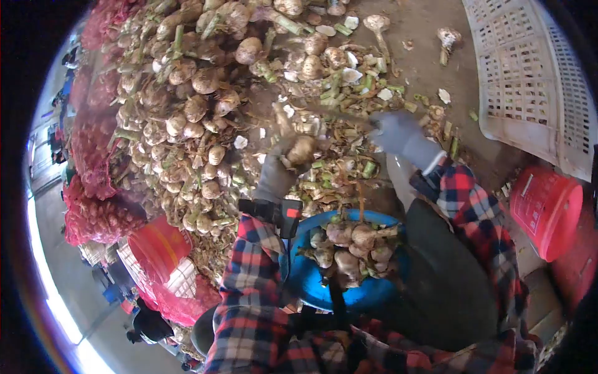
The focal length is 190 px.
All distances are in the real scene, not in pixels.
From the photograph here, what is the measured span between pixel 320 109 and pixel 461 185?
32.6 centimetres

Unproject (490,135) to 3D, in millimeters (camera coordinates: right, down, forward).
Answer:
(467, -141, 338)

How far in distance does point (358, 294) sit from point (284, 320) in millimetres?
395

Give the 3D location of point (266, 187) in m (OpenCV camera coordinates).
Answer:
(-0.083, 0.000, 0.317)

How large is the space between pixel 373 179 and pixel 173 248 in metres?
0.75

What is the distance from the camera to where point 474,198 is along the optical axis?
0.21 meters

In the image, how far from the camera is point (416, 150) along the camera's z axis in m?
0.27

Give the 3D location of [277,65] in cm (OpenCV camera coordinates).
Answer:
(-9.4, -29.6, 38.7)

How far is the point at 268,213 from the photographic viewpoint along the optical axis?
0.31 metres

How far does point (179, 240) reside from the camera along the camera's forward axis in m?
0.61

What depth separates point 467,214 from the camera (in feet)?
0.72

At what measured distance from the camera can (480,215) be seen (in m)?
0.21

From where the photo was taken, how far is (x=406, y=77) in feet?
1.15

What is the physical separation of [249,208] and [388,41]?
472 millimetres

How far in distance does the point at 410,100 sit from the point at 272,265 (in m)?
0.45

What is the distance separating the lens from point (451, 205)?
23.2 cm

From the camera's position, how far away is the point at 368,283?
553mm
